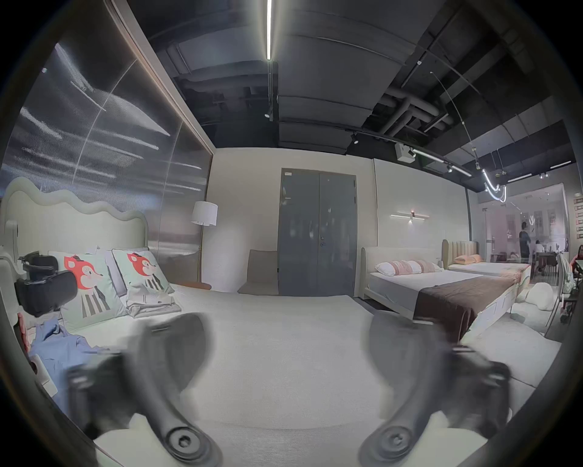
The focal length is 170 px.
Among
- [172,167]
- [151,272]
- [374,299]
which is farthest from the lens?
[374,299]

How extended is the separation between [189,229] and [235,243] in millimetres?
810

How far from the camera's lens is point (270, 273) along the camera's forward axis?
2109mm

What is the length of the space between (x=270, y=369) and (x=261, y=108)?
4.05m

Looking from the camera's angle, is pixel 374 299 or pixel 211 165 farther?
pixel 211 165

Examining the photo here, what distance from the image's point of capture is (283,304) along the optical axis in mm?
1149

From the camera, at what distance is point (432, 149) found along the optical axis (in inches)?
113.09

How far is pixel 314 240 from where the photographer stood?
298.7 cm

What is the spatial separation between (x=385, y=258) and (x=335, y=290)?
1065 mm

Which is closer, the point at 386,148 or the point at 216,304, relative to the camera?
the point at 216,304

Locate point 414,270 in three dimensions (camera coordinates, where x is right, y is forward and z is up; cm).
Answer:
(206.9, 240.9, -61.0)

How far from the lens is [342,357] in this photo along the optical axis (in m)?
0.53

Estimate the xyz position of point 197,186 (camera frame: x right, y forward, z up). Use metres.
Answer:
(-1.572, 2.559, 0.811)

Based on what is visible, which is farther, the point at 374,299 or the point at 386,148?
the point at 386,148

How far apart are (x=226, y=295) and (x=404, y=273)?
2.59m

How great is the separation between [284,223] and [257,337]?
2392 millimetres

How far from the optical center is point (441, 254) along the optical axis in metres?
3.10

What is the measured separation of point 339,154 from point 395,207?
5.106ft

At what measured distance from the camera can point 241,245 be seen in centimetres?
288.3

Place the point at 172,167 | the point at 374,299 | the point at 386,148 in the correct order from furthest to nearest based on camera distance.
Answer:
the point at 386,148 → the point at 374,299 → the point at 172,167

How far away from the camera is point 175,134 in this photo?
5.544ft

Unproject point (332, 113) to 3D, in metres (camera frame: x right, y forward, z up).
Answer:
(0.580, 2.028, 1.718)

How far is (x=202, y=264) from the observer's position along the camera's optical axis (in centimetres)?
279.2
